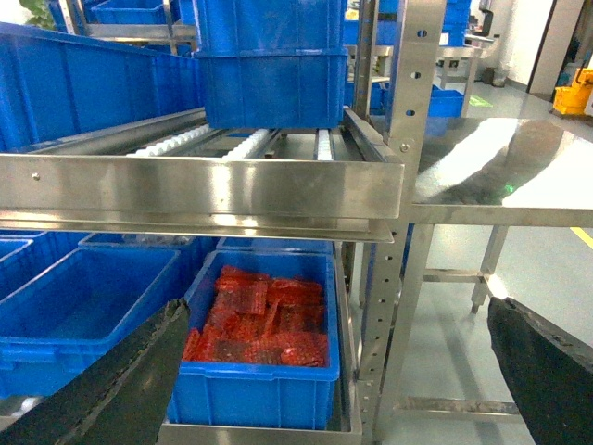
(1) How much depth separates the steel-topped table located at (500, 177) from pixel (314, 298)? Report lengths in inches. Round it.
Solution: 10 inches
(2) How much depth separates pixel (301, 211) from pixel (448, 151)? Report lengths in inches. Round it.
Solution: 17 inches
(3) Is the gap between the camera and pixel (263, 311) smaller than 20 inches?
Solution: nope
(4) Estimate depth: pixel (230, 332). Report lengths in inches. Round it.
Solution: 34 inches
(5) What depth does the camera see pixel (202, 70) at? Report lengths in inches. Round it.
Solution: 33 inches
(6) How far do you reckon pixel (314, 298) is from pixel (230, 332)? Report lengths in inches. Round it.
Solution: 10 inches
(7) How far back from the lens is pixel (438, 416)? Report lengths in inches. Round it.
Solution: 37 inches
(8) Any idea how far pixel (202, 70) is from the steel-topped table located at (500, 177)? Report lengths in inches. Round it.
Solution: 27 inches
